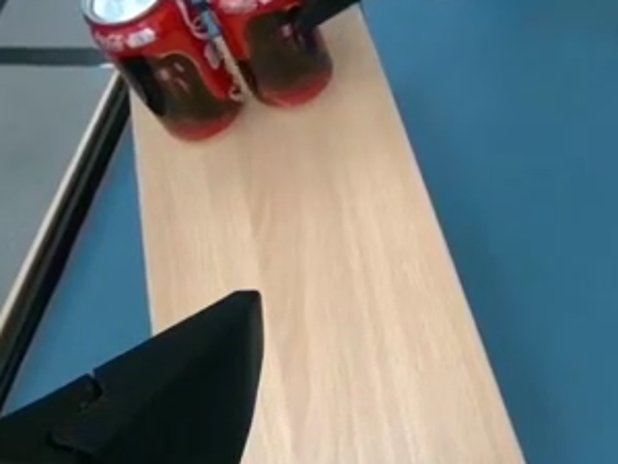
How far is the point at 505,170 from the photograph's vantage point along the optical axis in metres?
0.60

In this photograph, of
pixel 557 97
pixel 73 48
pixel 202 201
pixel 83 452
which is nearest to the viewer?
pixel 83 452

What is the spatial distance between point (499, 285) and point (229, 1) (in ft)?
1.07

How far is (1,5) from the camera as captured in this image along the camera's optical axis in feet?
7.25

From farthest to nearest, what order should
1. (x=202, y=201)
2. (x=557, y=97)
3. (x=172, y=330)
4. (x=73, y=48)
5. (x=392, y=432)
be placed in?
(x=73, y=48) > (x=557, y=97) > (x=202, y=201) > (x=392, y=432) > (x=172, y=330)

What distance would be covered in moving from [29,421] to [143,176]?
1.483 ft

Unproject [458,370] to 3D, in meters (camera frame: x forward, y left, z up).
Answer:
(0.384, -0.088, -0.080)

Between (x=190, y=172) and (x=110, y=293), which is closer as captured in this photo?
(x=190, y=172)

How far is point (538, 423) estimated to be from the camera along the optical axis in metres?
0.51

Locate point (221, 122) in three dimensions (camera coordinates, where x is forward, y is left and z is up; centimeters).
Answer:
(49.0, 6.1, 7.9)

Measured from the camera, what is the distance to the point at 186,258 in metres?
0.47

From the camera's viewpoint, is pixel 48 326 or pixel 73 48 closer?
pixel 48 326

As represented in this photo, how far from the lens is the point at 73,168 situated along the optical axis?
690 millimetres

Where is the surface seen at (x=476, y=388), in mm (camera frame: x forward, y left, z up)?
(375, -97, -90)

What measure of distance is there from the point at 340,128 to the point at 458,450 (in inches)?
9.40

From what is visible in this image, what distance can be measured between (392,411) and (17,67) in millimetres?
1988

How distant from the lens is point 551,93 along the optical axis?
2.062 ft

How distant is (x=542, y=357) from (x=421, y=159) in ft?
0.71

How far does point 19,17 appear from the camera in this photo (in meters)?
2.16

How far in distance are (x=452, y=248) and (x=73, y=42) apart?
1.77 metres

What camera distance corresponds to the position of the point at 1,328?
24.57 inches

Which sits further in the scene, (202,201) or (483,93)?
(483,93)

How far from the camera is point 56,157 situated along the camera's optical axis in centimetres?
184.6
